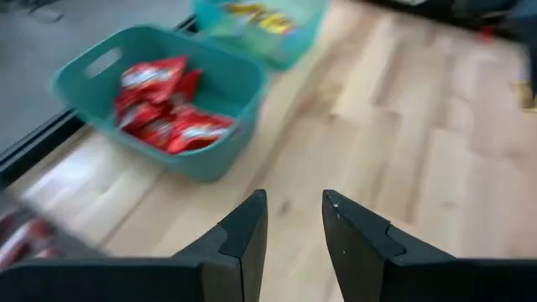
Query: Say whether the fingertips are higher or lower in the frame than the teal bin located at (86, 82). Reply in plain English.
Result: In the frame, the fingertips appear lower than the teal bin located at (86, 82).
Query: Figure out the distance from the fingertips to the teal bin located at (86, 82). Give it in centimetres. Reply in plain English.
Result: The straight-line distance between the gripper tips and the teal bin located at (86, 82) is 31.4 centimetres.
